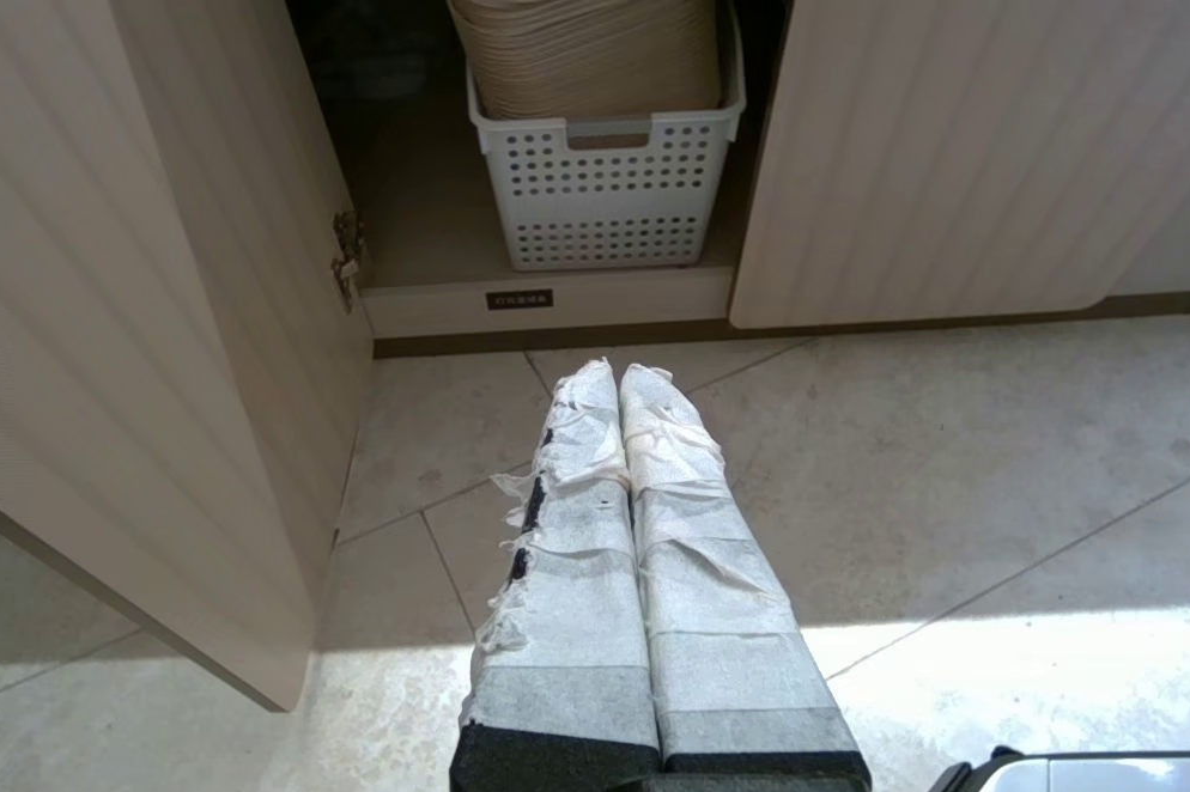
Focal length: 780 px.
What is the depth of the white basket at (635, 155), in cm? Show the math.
Real size: about 24.2 cm
Endpoints: (492, 184), (735, 136)
Apparent size = sqrt((735 - 492)^2 + (184 - 136)^2) = 248 px
Distance = focal length * real size / apparent size = 780 * 24.2 / 248 = 76.1 cm
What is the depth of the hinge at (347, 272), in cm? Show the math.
Real size: about 10.7 cm
Endpoints: (346, 312), (349, 211)
Apparent size = sqrt((349 - 346)^2 + (312 - 211)^2) = 101 px
Distance = focal length * real size / apparent size = 780 * 10.7 / 101 = 82.6 cm
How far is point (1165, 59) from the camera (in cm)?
60.5
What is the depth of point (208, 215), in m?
0.528
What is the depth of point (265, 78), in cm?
61.6
